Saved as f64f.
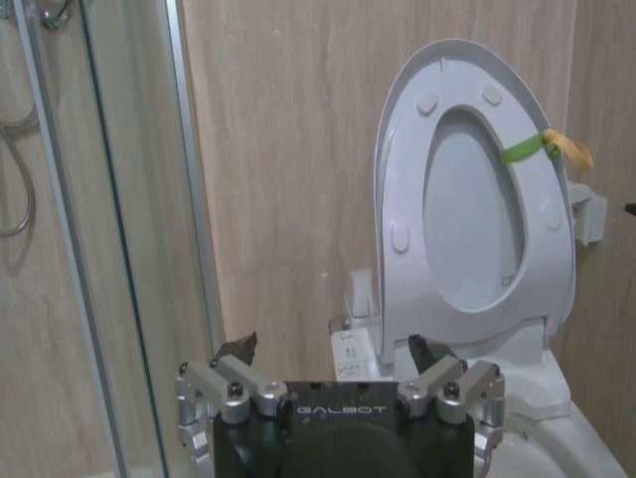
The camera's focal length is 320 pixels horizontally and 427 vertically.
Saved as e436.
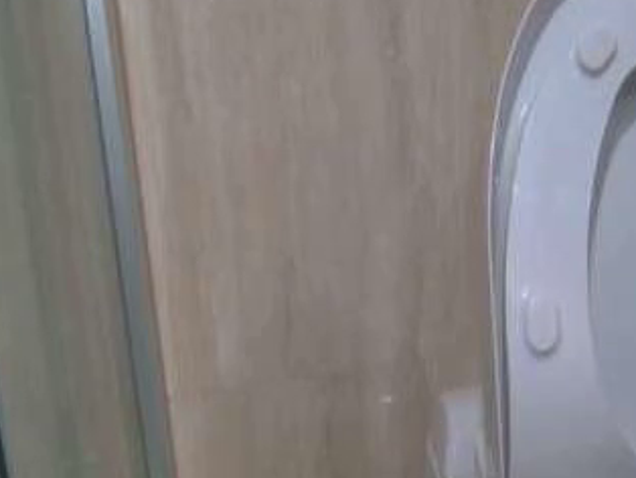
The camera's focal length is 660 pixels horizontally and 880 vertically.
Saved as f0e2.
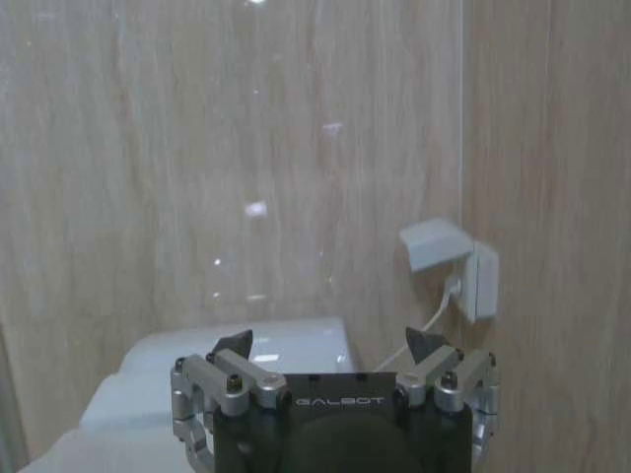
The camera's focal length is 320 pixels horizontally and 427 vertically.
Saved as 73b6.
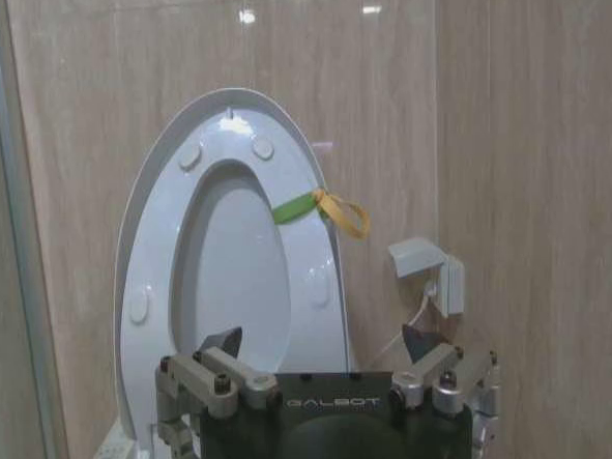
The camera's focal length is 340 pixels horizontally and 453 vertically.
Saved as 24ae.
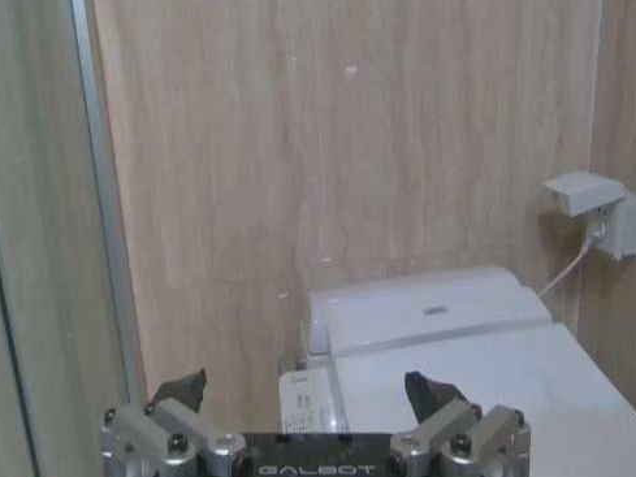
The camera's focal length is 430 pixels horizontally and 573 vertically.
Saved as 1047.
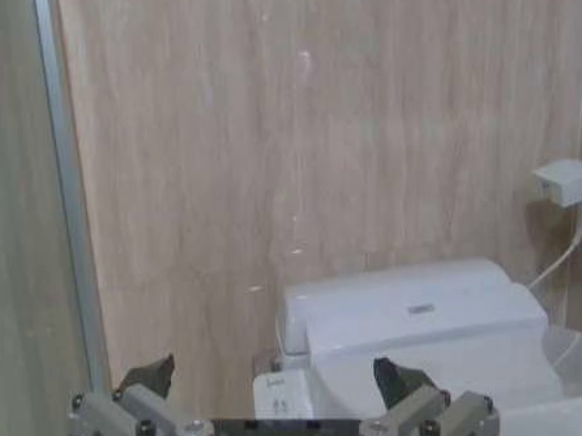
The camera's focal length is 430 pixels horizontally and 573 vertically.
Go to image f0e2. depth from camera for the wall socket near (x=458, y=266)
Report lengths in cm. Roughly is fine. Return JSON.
{"value_cm": 60}
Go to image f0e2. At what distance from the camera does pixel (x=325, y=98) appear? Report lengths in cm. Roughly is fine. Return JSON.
{"value_cm": 67}
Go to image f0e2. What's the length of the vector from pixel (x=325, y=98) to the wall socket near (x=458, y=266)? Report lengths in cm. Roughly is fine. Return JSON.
{"value_cm": 37}
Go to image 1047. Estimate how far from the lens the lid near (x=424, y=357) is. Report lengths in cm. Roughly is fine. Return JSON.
{"value_cm": 63}
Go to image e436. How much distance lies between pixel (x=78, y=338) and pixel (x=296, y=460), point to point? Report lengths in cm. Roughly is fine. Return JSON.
{"value_cm": 34}
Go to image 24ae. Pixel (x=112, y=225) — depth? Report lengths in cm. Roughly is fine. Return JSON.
{"value_cm": 86}
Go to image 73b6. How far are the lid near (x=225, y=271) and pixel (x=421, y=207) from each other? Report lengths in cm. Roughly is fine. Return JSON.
{"value_cm": 55}
